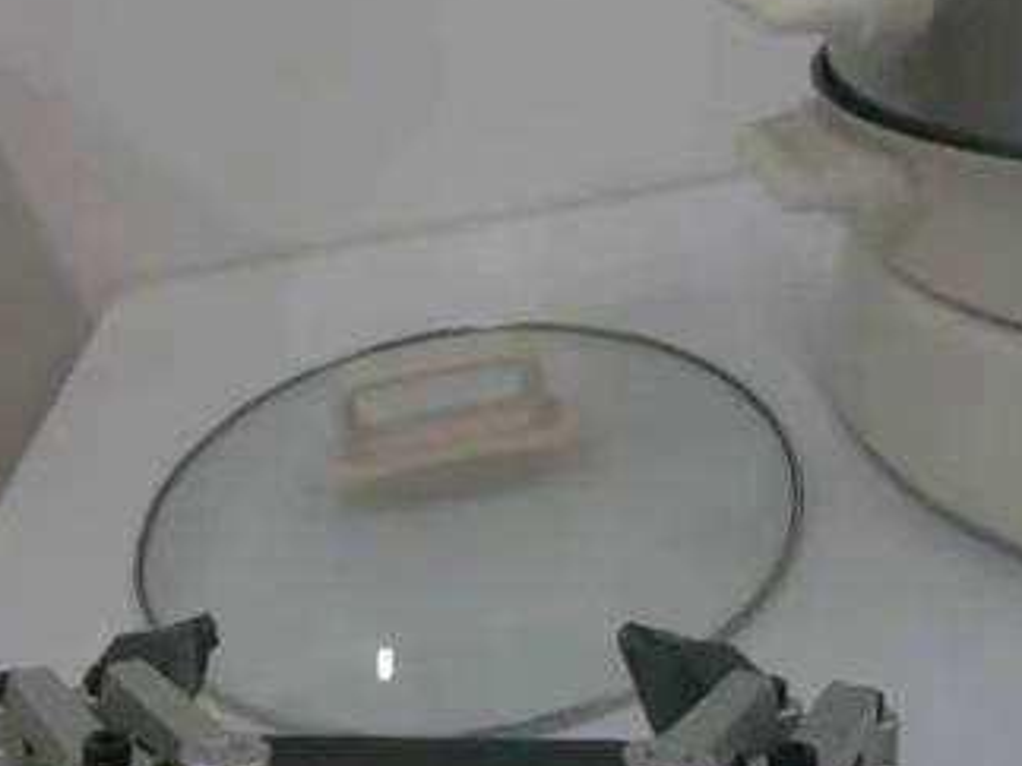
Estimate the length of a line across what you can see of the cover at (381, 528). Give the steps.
True span: about 27.3 cm
Edges: (143, 528), (798, 528)
Apparent span = 798 - 143 = 655 px
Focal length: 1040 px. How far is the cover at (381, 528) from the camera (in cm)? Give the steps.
Distance from the camera = focal length * true span / apparent span = 1040 * 27.3 / 655 = 43.3 cm
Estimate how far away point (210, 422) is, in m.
0.546
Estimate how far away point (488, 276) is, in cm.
64.1
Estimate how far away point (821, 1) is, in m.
0.303
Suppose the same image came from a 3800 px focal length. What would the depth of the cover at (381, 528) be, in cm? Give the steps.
Distance from the camera = focal length * true span / apparent span = 3800 * 27.3 / 655 = 158.4 cm
